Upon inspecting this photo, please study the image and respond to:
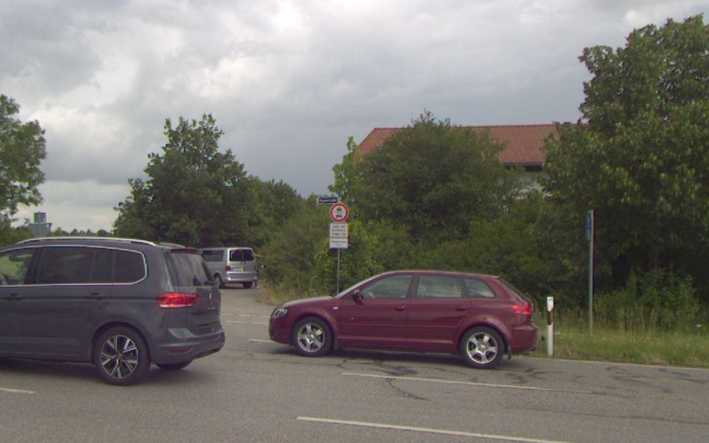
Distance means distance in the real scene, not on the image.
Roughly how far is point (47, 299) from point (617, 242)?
1707cm

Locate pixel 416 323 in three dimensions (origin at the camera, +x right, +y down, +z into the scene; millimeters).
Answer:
(909, 1486, 11408)

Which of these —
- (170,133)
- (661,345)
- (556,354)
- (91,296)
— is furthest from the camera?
(170,133)

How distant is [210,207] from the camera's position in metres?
40.2

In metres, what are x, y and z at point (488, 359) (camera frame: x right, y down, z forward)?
(1.99, 2.03, 11.64)

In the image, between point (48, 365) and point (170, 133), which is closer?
point (48, 365)

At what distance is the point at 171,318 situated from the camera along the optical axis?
8.08 metres

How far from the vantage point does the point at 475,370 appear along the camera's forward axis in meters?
10.4

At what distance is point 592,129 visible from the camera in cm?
2181

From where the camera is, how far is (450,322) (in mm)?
11339

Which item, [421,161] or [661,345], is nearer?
[661,345]

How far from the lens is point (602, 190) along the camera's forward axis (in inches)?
839

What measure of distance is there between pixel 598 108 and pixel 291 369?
51.4 ft

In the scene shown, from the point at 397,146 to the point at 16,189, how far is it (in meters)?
15.8

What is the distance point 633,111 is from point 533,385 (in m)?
13.0

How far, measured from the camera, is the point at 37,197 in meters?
26.6

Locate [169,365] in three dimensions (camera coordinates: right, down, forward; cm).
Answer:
(-243, 182, 936)

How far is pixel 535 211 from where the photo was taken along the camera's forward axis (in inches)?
993

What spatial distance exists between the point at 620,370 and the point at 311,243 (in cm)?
1842

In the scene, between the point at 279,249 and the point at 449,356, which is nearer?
the point at 449,356

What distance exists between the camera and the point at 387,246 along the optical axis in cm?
2538

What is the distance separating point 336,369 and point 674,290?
14.1m

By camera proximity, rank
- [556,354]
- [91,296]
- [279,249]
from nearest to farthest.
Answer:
[91,296] < [556,354] < [279,249]
